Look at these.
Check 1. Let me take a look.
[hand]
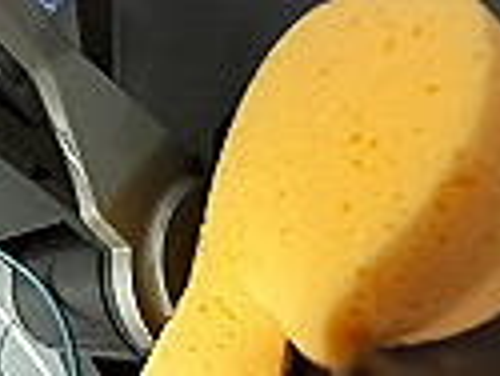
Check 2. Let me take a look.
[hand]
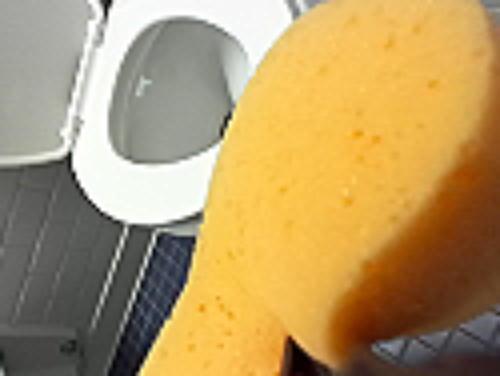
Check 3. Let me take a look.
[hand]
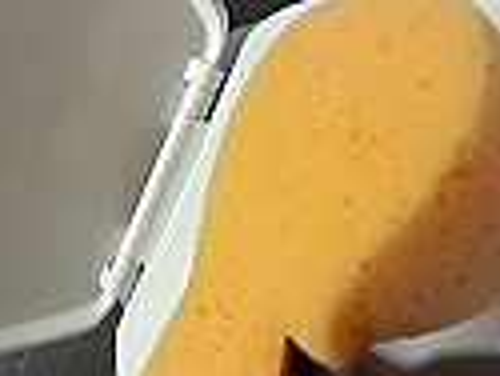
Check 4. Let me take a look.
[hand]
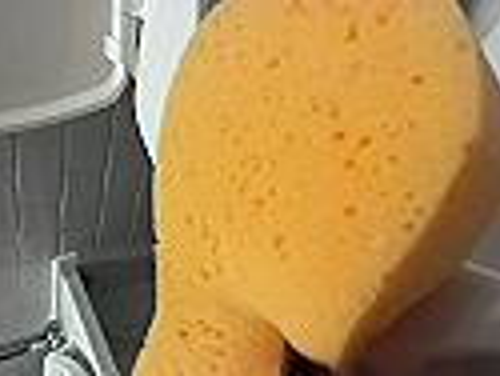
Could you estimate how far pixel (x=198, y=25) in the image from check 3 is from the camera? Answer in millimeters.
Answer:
Roughly 263 mm.
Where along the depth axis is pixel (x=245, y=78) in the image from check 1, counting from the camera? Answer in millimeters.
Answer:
About 267 mm.
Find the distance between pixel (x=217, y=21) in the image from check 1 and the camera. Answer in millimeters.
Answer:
About 287 mm.
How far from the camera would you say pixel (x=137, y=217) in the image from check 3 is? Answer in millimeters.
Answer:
The camera is 288 mm from pixel (x=137, y=217) in the image from check 3.
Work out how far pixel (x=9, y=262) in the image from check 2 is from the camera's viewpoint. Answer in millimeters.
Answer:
897 mm, roughly.
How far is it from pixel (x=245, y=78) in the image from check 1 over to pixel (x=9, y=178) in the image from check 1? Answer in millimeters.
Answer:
Around 168 mm.
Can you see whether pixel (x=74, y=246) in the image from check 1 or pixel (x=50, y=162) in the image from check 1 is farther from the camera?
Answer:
Pixel (x=74, y=246) in the image from check 1 is more distant.
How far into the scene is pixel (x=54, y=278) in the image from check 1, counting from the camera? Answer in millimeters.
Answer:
Approximately 219 mm.
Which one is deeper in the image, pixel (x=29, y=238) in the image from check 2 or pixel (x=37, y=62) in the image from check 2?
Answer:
The more distant is pixel (x=29, y=238) in the image from check 2.
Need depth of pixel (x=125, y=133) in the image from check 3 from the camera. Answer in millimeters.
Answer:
Its depth is about 269 mm.
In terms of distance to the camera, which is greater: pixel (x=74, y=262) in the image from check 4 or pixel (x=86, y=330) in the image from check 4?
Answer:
Pixel (x=74, y=262) in the image from check 4 is further away.
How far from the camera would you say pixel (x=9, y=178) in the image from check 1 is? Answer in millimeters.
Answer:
Roughly 177 mm.
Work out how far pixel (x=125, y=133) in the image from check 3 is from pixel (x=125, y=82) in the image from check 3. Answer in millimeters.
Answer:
39 mm
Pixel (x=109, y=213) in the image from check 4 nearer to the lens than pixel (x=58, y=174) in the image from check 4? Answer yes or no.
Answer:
no
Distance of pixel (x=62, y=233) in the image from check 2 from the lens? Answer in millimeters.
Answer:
Its depth is about 966 mm.
